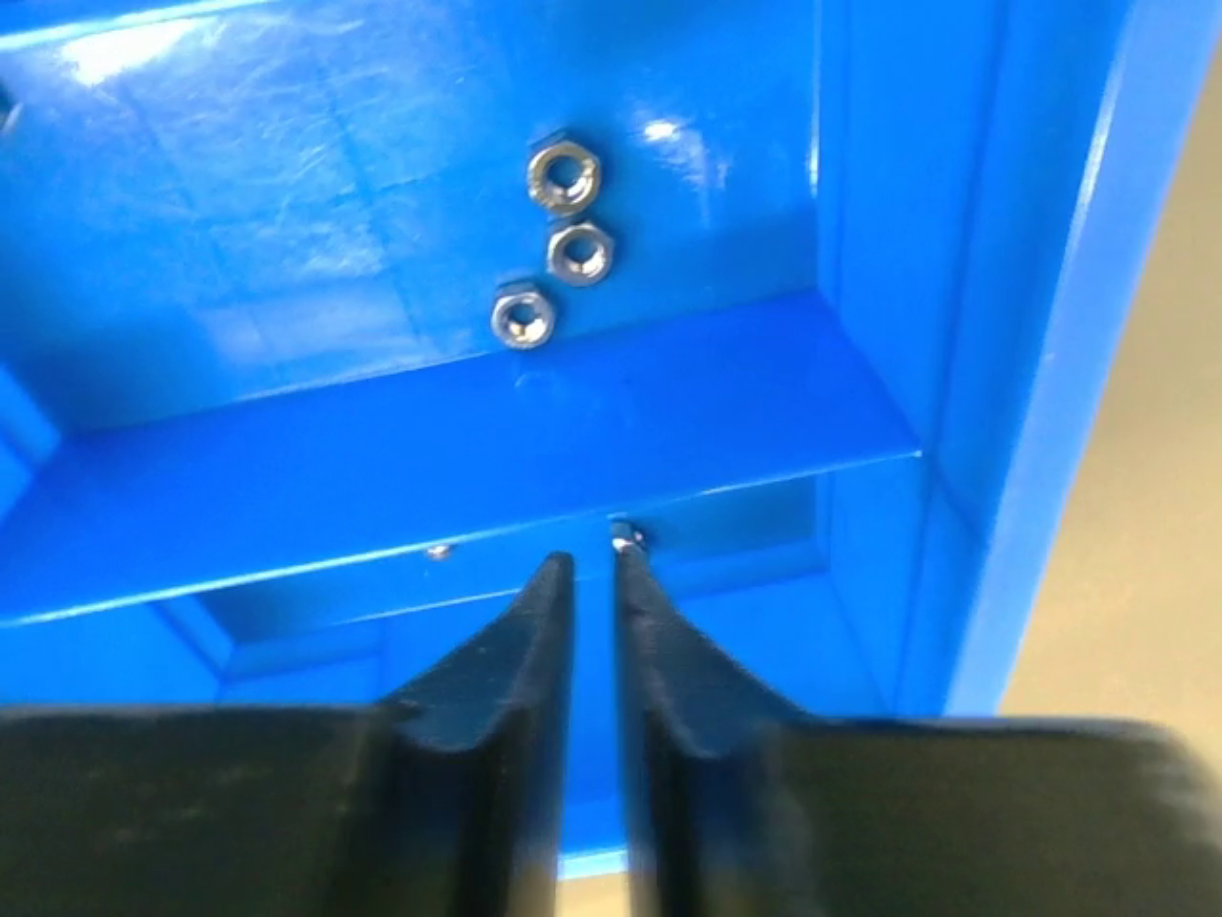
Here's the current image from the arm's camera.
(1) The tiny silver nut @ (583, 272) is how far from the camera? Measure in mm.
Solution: ~157 millimeters
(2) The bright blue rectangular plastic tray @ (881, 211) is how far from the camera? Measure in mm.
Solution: ~129 millimeters
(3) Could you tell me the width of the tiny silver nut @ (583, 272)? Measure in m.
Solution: ~0.013 meters
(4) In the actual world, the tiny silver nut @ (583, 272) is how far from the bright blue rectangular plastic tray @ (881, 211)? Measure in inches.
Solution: ~2.4 inches
